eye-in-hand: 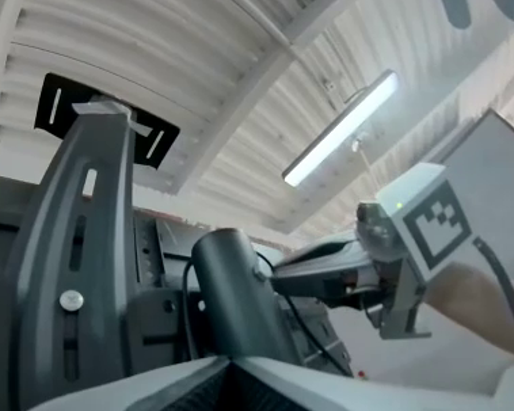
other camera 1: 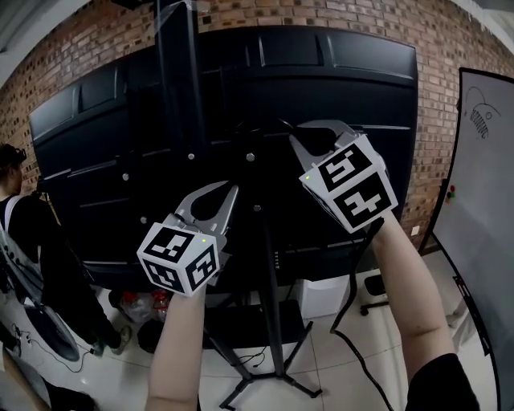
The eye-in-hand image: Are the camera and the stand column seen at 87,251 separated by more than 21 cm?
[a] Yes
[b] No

b

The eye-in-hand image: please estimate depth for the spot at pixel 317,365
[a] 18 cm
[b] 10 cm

a

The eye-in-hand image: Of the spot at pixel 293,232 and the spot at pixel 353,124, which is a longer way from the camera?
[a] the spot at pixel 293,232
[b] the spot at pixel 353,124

a

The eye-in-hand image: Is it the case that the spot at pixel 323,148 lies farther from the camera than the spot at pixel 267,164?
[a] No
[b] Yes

a

